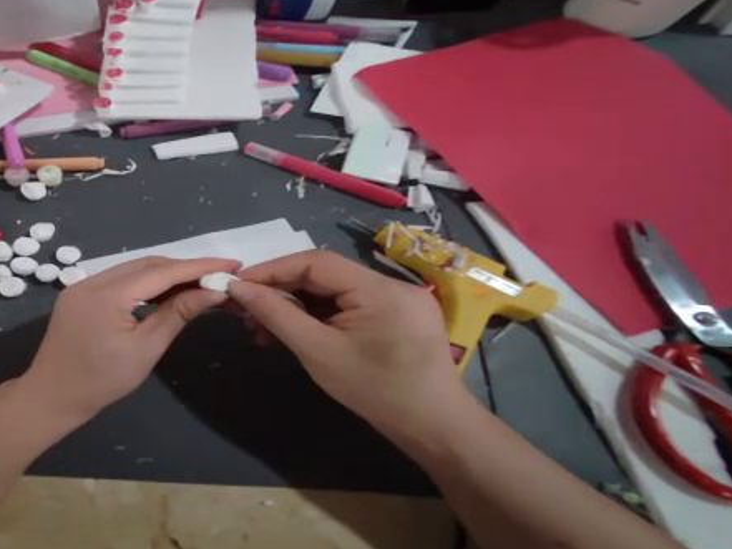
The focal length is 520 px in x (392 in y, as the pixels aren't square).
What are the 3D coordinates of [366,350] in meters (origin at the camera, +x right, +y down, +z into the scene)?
(0.000, 0.045, 0.267)

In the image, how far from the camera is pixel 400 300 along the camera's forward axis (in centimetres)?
26.9

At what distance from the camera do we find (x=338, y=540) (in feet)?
1.028

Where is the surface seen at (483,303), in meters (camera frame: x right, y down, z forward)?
(0.060, 0.023, 0.388)

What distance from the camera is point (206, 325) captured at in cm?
33.2

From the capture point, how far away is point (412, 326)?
26.9 cm

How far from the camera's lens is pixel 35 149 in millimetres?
366

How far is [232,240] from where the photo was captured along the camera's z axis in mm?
379

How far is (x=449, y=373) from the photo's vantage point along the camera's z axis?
277 mm

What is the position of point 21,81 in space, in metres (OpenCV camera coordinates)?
(-0.252, -0.215, 0.360)

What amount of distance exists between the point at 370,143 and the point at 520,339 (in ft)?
0.649

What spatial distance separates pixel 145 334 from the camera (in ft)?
0.812

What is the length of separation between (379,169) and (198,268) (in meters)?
0.214

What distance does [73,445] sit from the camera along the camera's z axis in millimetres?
276

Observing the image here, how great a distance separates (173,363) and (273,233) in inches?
5.71
